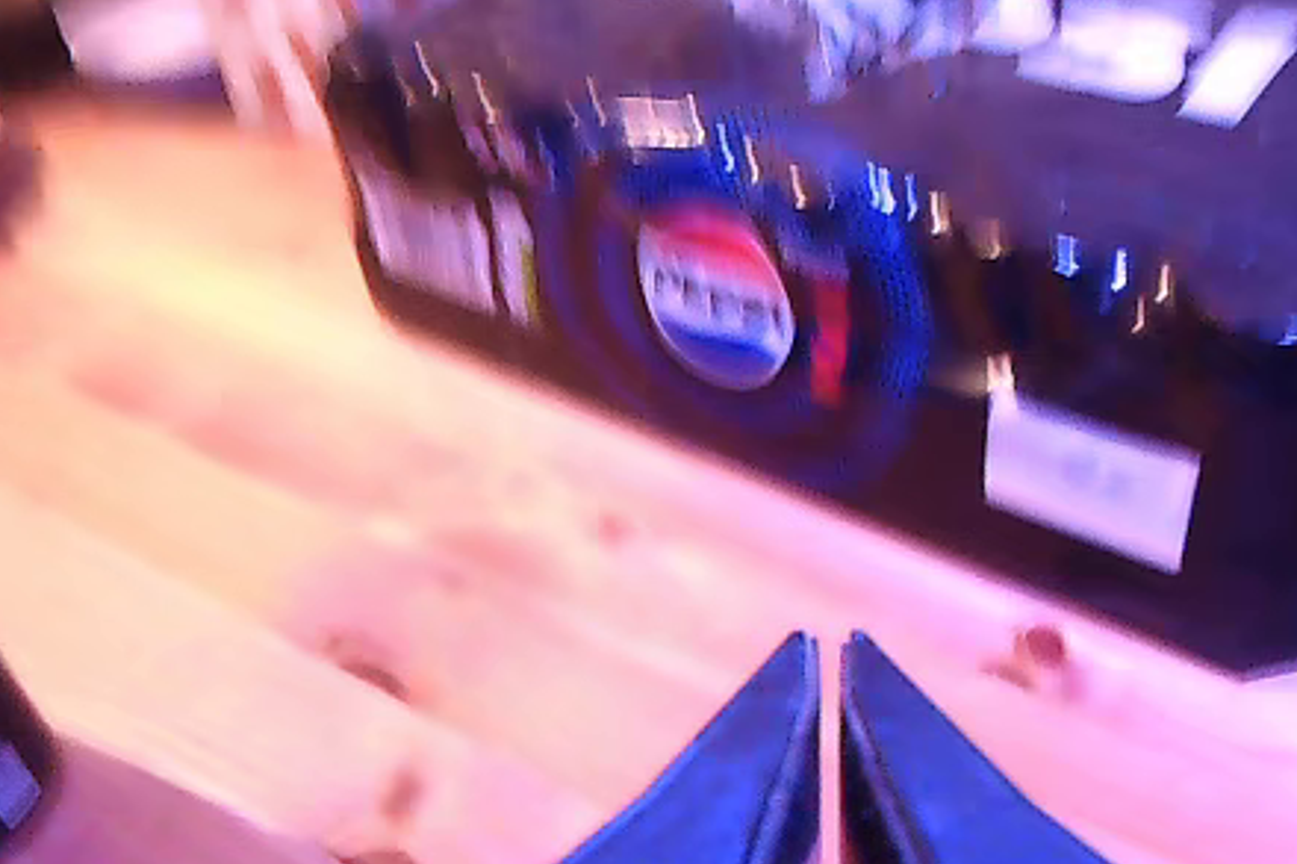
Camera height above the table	31.8 centimetres
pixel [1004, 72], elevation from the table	12.0 centimetres
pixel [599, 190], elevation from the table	9.9 centimetres
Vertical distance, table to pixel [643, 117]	12.1 centimetres
